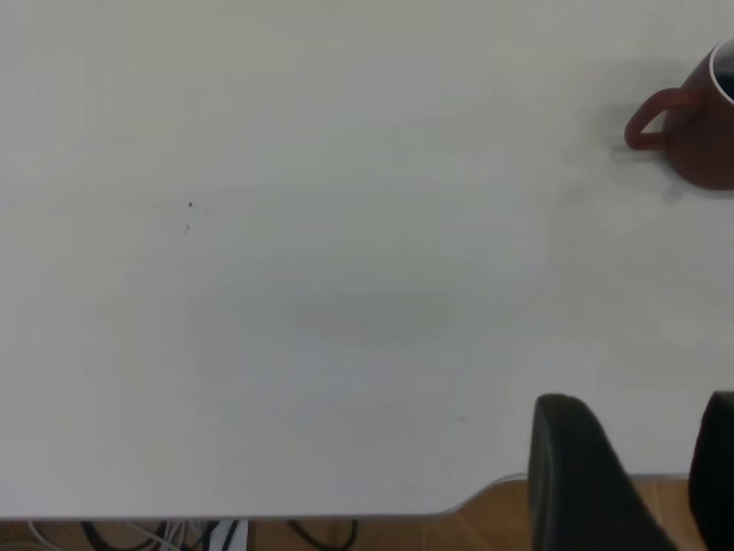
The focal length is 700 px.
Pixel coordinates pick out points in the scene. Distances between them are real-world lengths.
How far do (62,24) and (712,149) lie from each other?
56.6 cm

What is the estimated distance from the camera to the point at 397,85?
0.615 meters

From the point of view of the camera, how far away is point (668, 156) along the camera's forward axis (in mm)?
569

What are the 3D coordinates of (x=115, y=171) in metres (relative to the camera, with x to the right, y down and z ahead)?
(-0.212, -0.092, 0.579)

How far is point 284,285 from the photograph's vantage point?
53.2cm

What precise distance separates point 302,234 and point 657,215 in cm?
27.9

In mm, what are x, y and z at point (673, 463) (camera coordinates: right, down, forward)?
(199, 120, 473)

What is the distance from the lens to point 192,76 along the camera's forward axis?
0.622 metres

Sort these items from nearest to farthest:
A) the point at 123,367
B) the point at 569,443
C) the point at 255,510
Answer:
1. the point at 569,443
2. the point at 255,510
3. the point at 123,367

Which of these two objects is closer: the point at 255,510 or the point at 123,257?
the point at 255,510

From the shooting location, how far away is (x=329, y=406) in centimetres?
49.1

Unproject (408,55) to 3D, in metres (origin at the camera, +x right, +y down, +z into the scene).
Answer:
(0.030, -0.204, 0.630)

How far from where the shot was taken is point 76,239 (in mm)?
552

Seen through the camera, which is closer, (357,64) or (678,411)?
(678,411)

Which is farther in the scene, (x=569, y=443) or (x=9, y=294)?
(x=9, y=294)

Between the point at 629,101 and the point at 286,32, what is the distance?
30.8 centimetres

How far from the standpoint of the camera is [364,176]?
0.575 m

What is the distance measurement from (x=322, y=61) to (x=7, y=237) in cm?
29.9

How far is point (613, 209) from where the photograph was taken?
55.9 cm

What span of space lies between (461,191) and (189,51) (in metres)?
0.279

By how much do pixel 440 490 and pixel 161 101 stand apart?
1.308 ft

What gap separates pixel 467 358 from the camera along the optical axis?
1.660 feet

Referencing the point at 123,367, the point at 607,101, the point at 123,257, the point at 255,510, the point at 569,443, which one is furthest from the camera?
the point at 607,101
